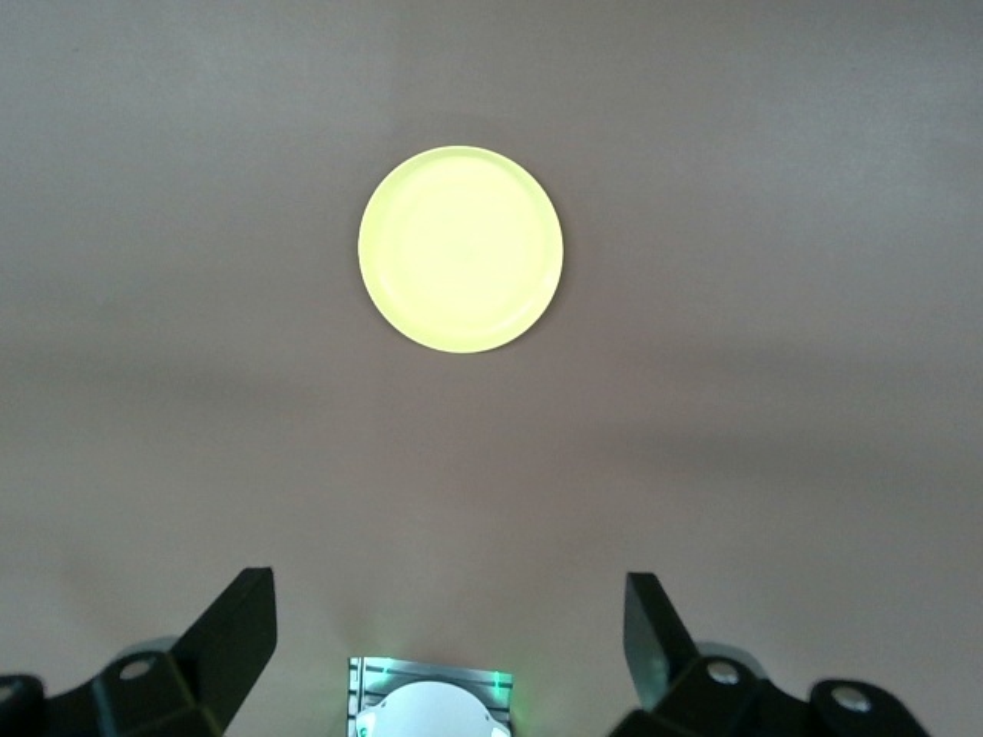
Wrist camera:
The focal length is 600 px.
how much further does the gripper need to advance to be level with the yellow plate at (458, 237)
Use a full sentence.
The remaining forward travel before the fingers are even with the yellow plate at (458, 237) is 40.2 cm.
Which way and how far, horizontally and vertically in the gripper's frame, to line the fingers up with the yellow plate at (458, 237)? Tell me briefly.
Go 1.9 cm left and 13.7 cm up.
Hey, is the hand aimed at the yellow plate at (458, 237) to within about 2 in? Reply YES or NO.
NO
